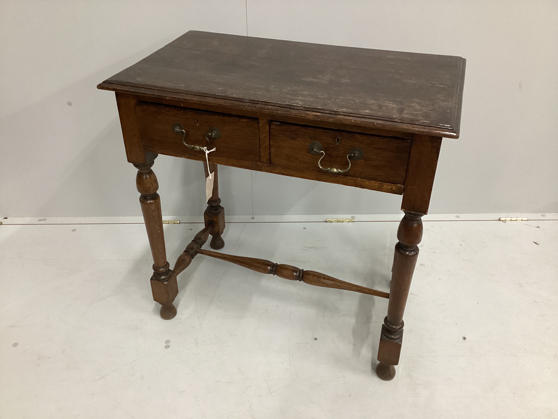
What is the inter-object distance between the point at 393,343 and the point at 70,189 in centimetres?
187

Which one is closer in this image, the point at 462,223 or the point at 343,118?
the point at 343,118

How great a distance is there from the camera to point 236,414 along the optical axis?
5.42ft

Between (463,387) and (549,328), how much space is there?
53 centimetres

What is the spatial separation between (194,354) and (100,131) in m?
1.24

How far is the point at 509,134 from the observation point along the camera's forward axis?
2396 mm

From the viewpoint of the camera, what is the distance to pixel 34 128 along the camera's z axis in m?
2.39

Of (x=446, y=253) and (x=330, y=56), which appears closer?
(x=330, y=56)

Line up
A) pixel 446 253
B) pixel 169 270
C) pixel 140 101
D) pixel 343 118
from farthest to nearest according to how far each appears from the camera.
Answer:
pixel 446 253 > pixel 169 270 > pixel 140 101 > pixel 343 118

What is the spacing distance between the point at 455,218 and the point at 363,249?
0.62 meters

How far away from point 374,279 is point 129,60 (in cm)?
154

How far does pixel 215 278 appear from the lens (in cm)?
224

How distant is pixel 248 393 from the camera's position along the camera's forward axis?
5.64ft

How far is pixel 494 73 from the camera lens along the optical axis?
223 centimetres

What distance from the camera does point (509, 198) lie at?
2607 mm

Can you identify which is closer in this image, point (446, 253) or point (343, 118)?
point (343, 118)

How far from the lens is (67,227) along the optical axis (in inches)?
102

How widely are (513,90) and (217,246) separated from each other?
1.64m

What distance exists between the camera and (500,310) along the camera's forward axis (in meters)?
2.06

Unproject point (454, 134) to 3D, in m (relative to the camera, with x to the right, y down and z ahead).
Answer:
(0.46, -0.20, 1.24)

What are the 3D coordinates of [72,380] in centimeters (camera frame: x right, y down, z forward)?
(-77, 64, 176)

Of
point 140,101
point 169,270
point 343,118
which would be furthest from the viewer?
point 169,270

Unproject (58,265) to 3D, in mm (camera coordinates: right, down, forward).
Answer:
(-1081, 276, 2307)
